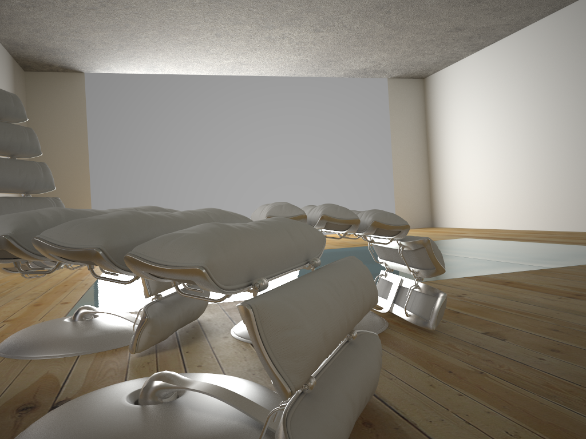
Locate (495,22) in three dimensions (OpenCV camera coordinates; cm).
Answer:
(234, -211, 588)

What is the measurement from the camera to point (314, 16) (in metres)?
5.39

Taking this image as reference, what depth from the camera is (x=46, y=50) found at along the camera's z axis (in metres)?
5.94

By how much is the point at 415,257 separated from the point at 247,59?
563 centimetres

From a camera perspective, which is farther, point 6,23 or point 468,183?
point 468,183

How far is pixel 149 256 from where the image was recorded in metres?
0.67

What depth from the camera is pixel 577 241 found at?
14.4 ft

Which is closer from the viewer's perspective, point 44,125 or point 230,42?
point 230,42

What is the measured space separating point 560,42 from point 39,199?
222 inches

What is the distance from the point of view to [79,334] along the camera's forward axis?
1645 mm

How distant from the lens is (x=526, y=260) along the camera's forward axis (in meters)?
3.27

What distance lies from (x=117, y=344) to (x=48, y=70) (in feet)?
20.3

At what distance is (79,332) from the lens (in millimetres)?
1657

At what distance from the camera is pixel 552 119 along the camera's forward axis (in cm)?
577

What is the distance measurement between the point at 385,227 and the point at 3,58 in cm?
574

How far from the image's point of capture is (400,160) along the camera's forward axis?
820 centimetres

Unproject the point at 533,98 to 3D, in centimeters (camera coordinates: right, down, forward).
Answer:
(286, -127, 604)

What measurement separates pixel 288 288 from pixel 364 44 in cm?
613

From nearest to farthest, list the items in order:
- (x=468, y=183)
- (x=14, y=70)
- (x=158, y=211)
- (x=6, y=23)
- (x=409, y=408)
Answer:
1. (x=409, y=408)
2. (x=158, y=211)
3. (x=6, y=23)
4. (x=14, y=70)
5. (x=468, y=183)

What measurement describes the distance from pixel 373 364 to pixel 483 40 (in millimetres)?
6448

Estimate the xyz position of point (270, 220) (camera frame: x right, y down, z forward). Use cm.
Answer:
(-4, 3, 98)

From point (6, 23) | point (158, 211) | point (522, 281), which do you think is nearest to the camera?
point (158, 211)

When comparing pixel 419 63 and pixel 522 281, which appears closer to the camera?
pixel 522 281
